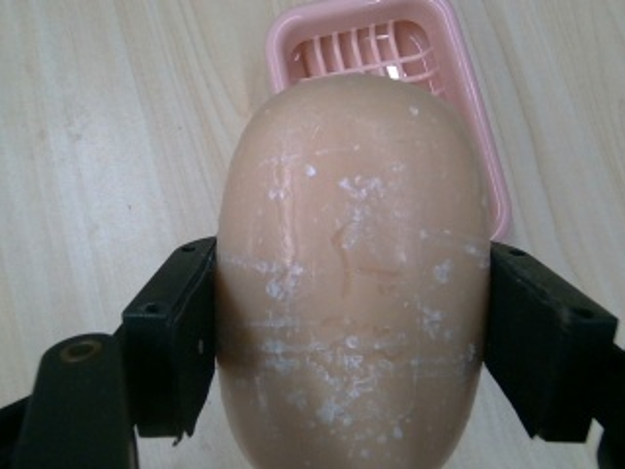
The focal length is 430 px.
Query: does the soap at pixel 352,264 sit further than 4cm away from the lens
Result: yes
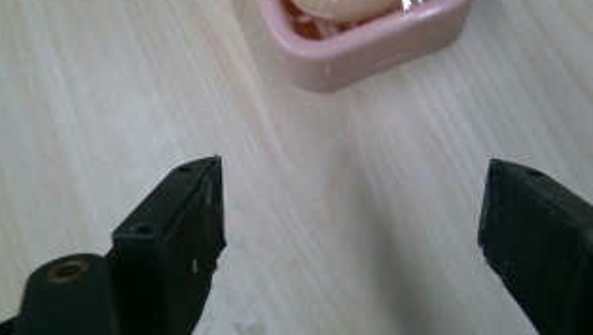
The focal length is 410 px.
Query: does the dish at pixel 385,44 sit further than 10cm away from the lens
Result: yes
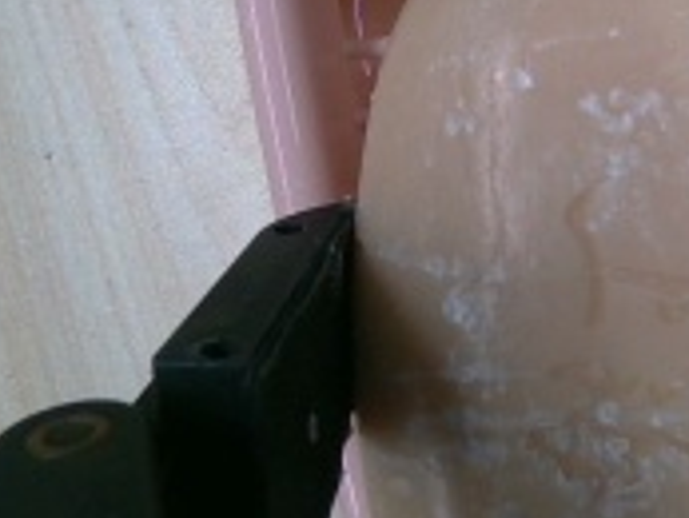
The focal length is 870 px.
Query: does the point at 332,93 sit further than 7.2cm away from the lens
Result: yes
